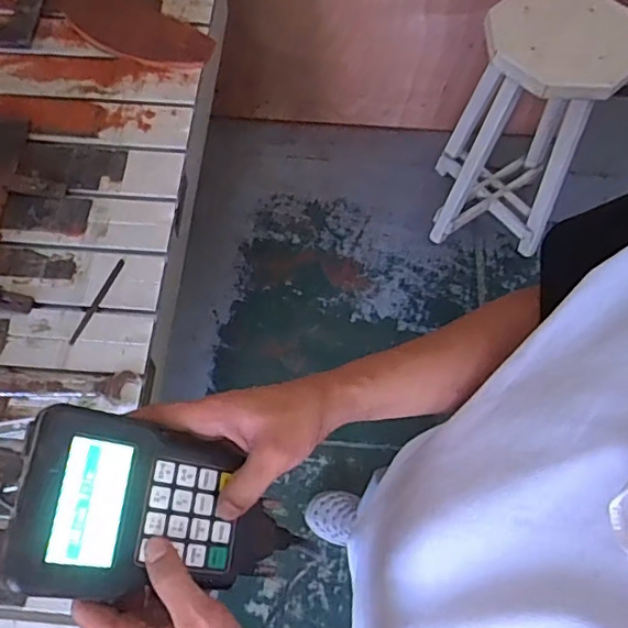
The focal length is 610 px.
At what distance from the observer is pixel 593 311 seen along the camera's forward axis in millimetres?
339

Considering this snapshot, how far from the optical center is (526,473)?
0.33 m

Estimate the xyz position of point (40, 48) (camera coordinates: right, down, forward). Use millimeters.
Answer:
(-494, -477, 1087)

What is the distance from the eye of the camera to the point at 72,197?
95.0 cm

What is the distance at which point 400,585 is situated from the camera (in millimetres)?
419

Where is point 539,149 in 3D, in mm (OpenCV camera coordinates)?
(668, -490, 1876)

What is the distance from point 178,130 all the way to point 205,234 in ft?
2.51

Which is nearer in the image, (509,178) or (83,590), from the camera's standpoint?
(83,590)

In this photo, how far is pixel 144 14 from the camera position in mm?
1115

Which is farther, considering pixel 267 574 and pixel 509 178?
pixel 509 178

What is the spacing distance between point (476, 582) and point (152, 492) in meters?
0.20

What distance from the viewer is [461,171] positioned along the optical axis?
69.04 inches

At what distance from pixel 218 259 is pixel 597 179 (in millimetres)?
1195

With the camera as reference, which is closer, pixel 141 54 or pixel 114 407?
pixel 114 407

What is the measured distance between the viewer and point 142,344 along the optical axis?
0.86 meters

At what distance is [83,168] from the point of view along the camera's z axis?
0.97 metres

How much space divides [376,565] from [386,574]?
28 mm

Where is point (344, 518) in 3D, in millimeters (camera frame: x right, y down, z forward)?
(71, 477, 1426)

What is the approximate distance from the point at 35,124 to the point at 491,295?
1271 millimetres

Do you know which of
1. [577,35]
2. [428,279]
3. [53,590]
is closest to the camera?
[53,590]

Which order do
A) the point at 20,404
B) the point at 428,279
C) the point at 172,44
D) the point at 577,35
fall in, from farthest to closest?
the point at 428,279, the point at 577,35, the point at 172,44, the point at 20,404

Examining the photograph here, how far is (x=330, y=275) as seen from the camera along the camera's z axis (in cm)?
178.2

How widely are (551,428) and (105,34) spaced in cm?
110.1
